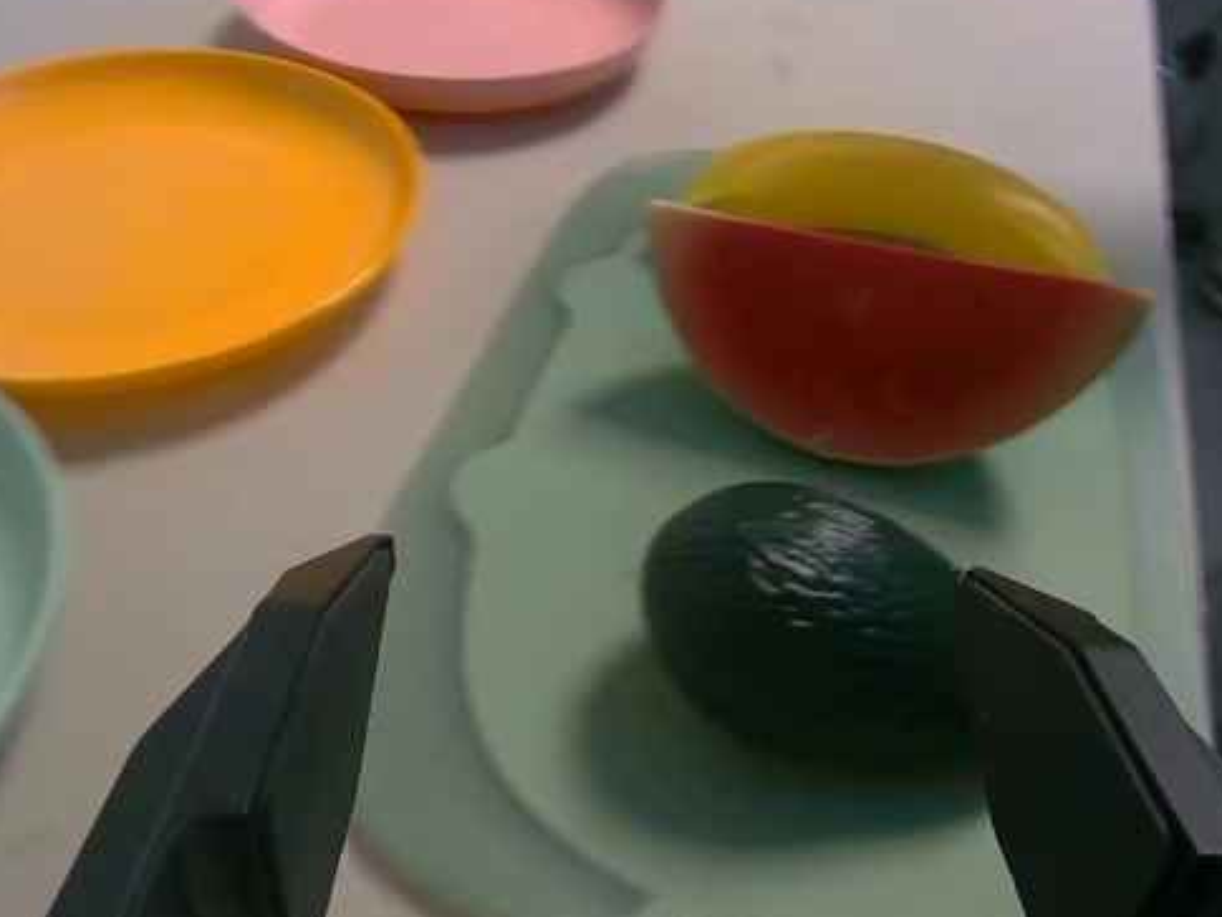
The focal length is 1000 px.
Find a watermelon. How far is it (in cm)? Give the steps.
Location: (869, 352)
Edges: (671, 315), (1078, 389)
Apparent size = √((1078 − 671)² + (389 − 315)²) = 414 px
True size ≈ 9.8 cm
Depth = focal length × true size ÷ apparent size = 1000 × 9.8 ÷ 414 = 23.7 cm
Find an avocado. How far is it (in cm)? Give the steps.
Location: (801, 612)
Edges: (806, 486), (806, 754)
Apparent size = 754 − 486 = 268 px
True size ≈ 5.0 cm
Depth = focal length × true size ÷ apparent size = 1000 × 5.0 ÷ 268 = 18.7 cm
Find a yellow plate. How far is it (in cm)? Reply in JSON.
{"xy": [122, 215], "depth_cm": 33.9}
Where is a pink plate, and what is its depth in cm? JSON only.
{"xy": [458, 18], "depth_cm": 45.9}
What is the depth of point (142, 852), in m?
0.075
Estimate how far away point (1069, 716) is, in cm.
9.6
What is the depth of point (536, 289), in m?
0.332
